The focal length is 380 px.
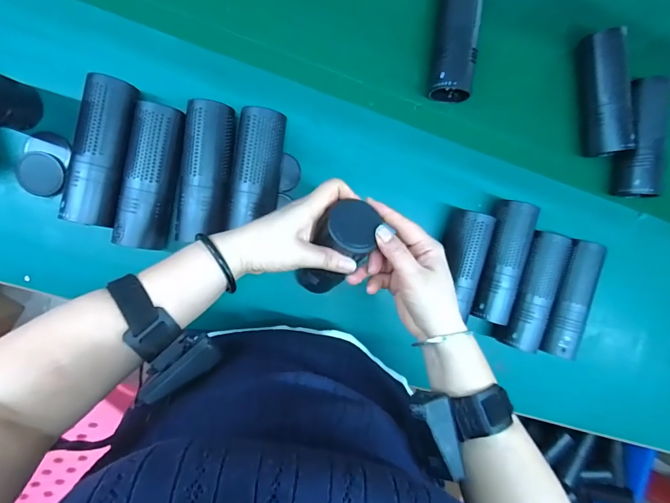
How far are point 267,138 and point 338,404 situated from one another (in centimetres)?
30.1

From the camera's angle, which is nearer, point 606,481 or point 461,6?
point 461,6

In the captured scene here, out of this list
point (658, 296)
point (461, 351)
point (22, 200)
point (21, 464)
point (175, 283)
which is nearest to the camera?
point (21, 464)

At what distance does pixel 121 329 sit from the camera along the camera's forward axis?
11.12 inches

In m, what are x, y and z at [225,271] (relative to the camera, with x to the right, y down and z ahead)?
(-0.095, 0.017, 0.328)

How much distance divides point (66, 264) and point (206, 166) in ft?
0.728

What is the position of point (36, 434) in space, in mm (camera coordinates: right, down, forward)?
(-195, 119, 248)

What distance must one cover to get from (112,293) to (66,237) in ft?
0.779

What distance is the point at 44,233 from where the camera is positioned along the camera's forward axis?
45.7 cm

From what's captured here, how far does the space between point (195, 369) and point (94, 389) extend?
0.075 metres

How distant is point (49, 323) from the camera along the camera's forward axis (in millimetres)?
264

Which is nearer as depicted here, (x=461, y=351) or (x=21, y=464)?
(x=21, y=464)

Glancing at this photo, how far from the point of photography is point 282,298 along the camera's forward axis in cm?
52.3

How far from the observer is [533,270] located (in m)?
0.514

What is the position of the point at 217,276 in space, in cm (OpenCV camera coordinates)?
(-10.2, 2.2, 33.0)

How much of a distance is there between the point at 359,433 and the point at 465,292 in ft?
0.896

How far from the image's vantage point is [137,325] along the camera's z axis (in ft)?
0.941

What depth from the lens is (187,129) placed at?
440 mm

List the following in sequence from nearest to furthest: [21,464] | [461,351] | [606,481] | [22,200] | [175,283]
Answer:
[21,464] → [175,283] → [461,351] → [22,200] → [606,481]

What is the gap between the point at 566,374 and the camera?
1.321 meters

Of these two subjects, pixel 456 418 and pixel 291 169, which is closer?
pixel 456 418

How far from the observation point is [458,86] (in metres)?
0.489

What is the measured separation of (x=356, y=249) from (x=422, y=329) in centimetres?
9.6
